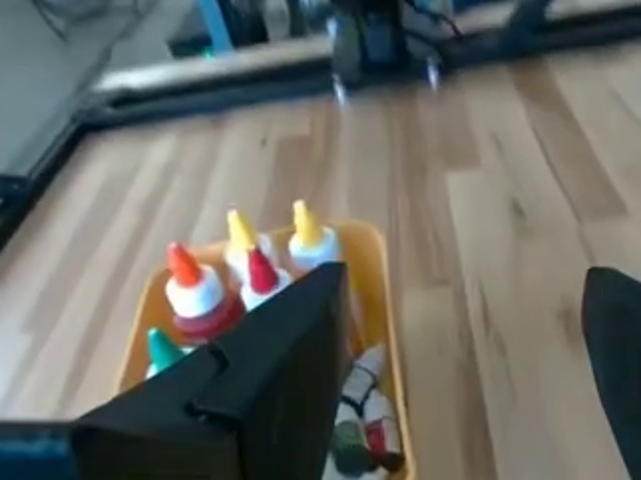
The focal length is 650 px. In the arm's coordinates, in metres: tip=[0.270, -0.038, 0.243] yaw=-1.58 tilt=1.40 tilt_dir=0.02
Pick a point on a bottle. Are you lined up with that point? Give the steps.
Bottle: at (208, 309)
Going straight down, the gripper lands: below the picture
Offset right in the picture ≈ -0.149 m
Offset up in the picture ≈ 0.185 m
Picture right, in the arm's axes = (cos(yaw), sin(yaw)) = (cos(-1.58), sin(-1.58)) = (-0.009, -1.000)
Picture up, in the arm's axes = (-sin(yaw), cos(yaw)) = (1.000, -0.009)
Move = offset right * picture right + offset up * picture up = -0.149 * (-0.009, -1.000) + 0.185 * (1.000, -0.009) = (0.186, 0.147) m
Goal = tip + move = (0.270, -0.038) + (0.186, 0.147) = (0.456, 0.109) m
Distance to move = sqrt(0.186^2 + 0.147^2) = 0.237 m
Lined up (within 0.02 m)? 0.237 >= 0.02, so no
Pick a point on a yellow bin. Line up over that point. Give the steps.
Yellow bin: at (363, 241)
Going straight down, the gripper lands: below the picture
Offset right in the picture ≈ -0.069 m
Offset up in the picture ≈ 0.242 m
Picture right, in the arm's axes = (cos(yaw), sin(yaw)) = (cos(-1.58), sin(-1.58)) = (-0.009, -1.000)
Picture up, in the arm's axes = (-sin(yaw), cos(yaw)) = (1.000, -0.009)
Move = offset right * picture right + offset up * picture up = -0.069 * (-0.009, -1.000) + 0.242 * (1.000, -0.009) = (0.243, 0.067) m
Goal = tip + move = (0.270, -0.038) + (0.243, 0.067) = (0.513, 0.029) m
Distance to move = sqrt(0.243^2 + 0.067^2) = 0.252 m
Already lined up (within 0.02 m)? 0.252 >= 0.02, so no
